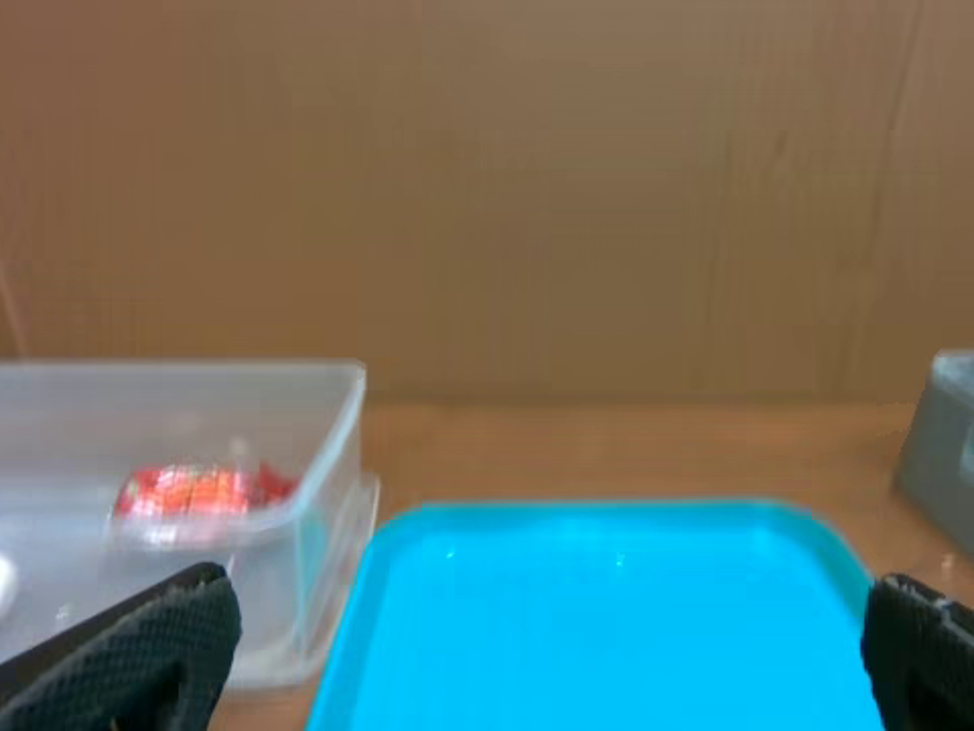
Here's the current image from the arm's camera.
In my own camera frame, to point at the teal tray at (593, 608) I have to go down.
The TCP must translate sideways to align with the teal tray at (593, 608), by 2.3 centimeters right.
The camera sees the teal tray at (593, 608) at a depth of 37.9 centimeters.
